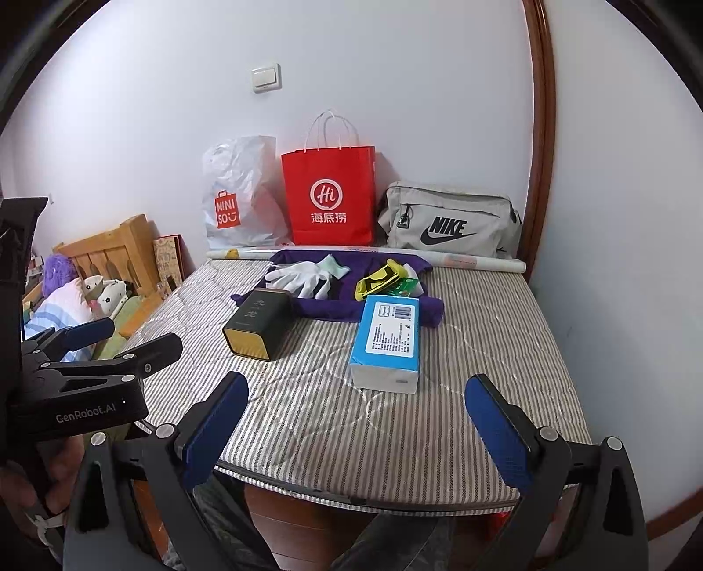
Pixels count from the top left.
| additional distance the purple cloth at pixel column 342, row 308 beyond the dark tin at pixel column 256, row 325 | 9 cm. |
| the striped mattress at pixel column 483, row 351 vs the blue box at pixel column 388, row 342 nearer | The blue box. |
| camera depth of point column 140, row 269 | 88 cm. |
| more distant: point column 428, row 408 or point column 393, row 164 | Point column 393, row 164. |
| viewer distance to point column 289, row 168 | 62 cm. |
| camera-to-point column 150, row 207 distance | 83 cm. |
| point column 494, row 87 camera depth | 50 cm. |
